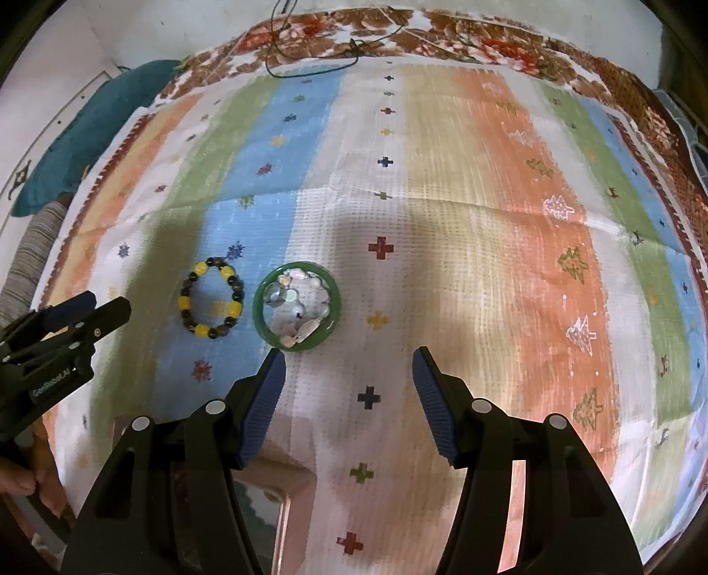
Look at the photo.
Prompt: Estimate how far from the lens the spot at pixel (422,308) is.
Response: 199 mm

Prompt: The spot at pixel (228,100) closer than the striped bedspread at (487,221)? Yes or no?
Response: no

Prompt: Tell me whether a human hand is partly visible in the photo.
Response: Yes, at the left edge.

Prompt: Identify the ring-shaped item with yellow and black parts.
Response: It is a beaded bracelet.

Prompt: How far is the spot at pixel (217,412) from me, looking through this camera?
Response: 70 mm

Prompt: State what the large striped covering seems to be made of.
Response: Woven fabric

